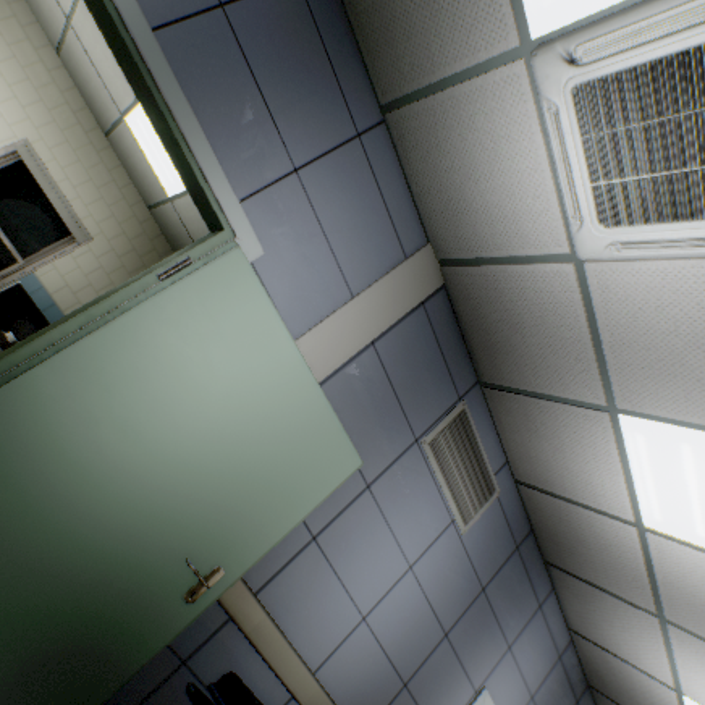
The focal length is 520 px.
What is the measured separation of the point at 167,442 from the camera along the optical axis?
239cm

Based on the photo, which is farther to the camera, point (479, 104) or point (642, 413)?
point (642, 413)

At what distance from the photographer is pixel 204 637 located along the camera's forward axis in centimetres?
280

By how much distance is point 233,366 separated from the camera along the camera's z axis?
8.43ft

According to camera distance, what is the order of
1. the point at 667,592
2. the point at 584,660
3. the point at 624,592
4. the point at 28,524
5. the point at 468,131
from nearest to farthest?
the point at 28,524 → the point at 468,131 → the point at 667,592 → the point at 624,592 → the point at 584,660

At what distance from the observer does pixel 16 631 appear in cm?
207

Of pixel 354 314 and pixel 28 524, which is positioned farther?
pixel 354 314

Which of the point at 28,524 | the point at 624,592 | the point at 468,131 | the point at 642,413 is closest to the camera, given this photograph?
the point at 28,524

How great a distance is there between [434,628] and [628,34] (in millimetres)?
3859

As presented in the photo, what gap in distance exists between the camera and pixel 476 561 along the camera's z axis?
4.18m

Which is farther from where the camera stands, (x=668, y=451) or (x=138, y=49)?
(x=668, y=451)

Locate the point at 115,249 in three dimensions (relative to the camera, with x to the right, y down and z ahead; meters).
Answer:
(-3.22, -1.38, 6.88)

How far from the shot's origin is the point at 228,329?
2547 mm

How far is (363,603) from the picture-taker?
3.49 meters

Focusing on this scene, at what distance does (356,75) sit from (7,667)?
11.1 ft

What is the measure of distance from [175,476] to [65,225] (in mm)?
5606

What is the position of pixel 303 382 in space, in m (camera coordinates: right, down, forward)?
(-0.28, 0.17, 2.80)

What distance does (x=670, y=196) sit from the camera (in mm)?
2192

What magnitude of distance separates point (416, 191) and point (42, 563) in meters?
2.80

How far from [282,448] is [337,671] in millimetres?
1790

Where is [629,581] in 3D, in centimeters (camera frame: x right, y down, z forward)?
(208, 173, 397)

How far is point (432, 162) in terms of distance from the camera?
3.04m

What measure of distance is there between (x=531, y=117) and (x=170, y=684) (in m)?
3.42
